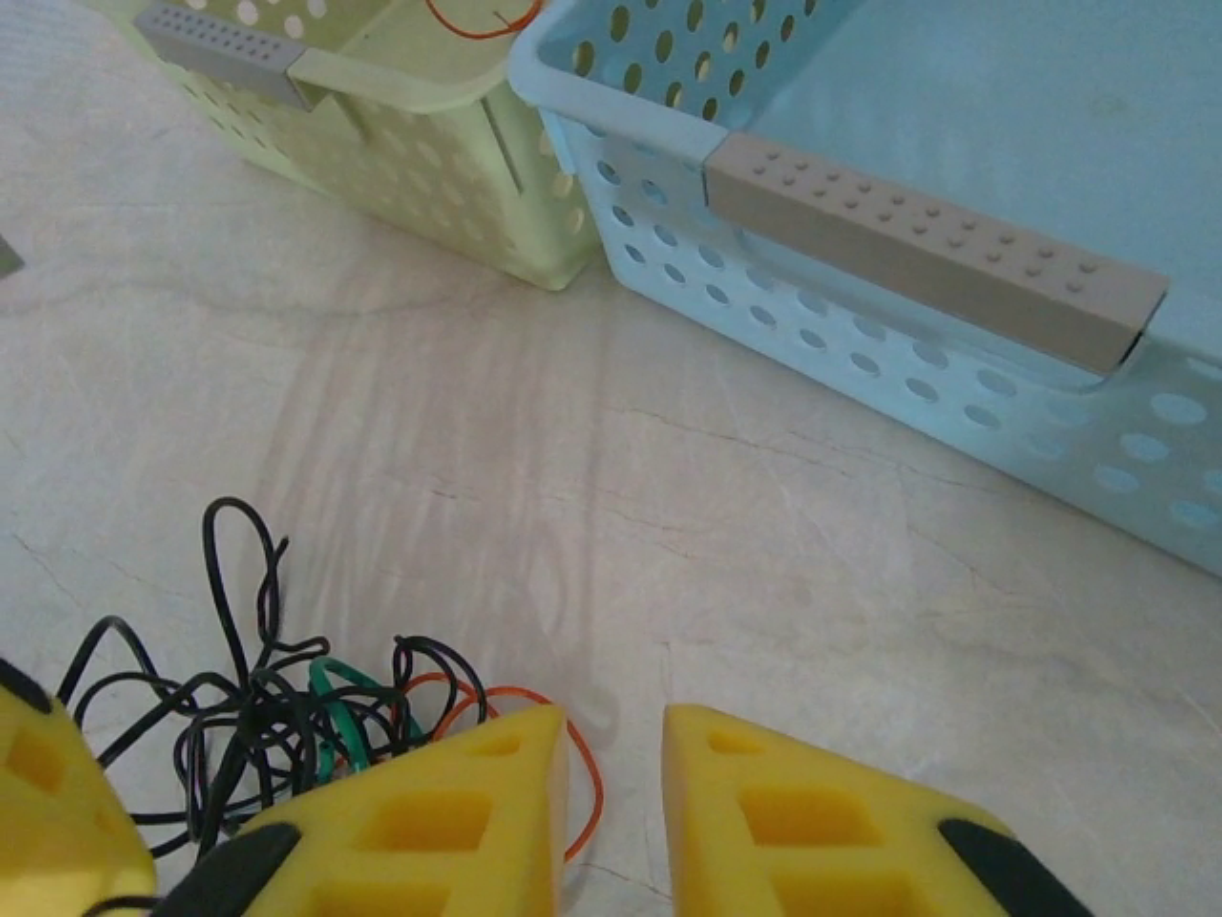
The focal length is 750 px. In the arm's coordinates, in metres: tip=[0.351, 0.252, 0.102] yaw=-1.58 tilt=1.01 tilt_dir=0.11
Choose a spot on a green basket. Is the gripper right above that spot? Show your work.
Green basket: pixel (421, 144)
Spot straight below the gripper: (690, 815)
Error right in the image: about -0.058 m
Error up in the image: about 0.164 m
Image right, in the arm's axes = (cos(yaw), sin(yaw)) = (cos(-1.58), sin(-1.58)) = (-0.009, -1.000)
Image up, in the arm's axes = (-sin(yaw), cos(yaw)) = (1.000, -0.009)
Move = error right * image right + error up * image up = -0.058 * (-0.009, -1.000) + 0.164 * (1.000, -0.009) = (0.165, 0.057) m
New position = tip + move = (0.351, 0.252) + (0.165, 0.057) = (0.516, 0.309) m
Length of the move = sqrt(0.165^2 + 0.057^2) = 0.175 m
Lined up (within 0.02 m)? 0.175 >= 0.02, so no
